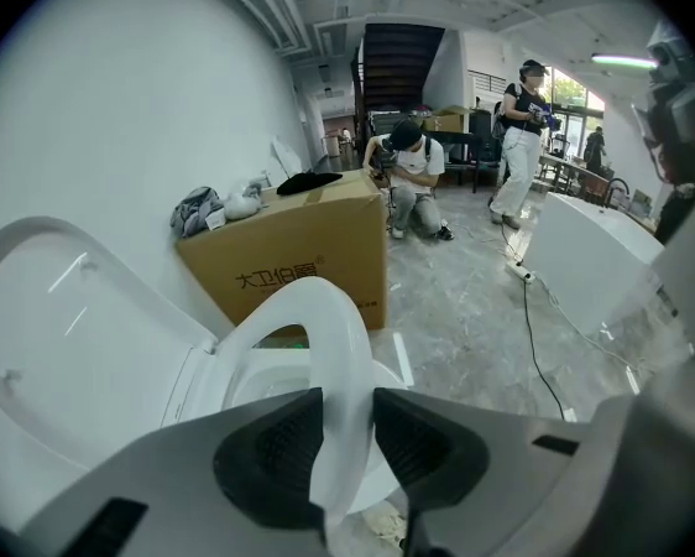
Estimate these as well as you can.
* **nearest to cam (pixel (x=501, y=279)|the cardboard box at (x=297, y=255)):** the cardboard box at (x=297, y=255)
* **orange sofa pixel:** not in the image
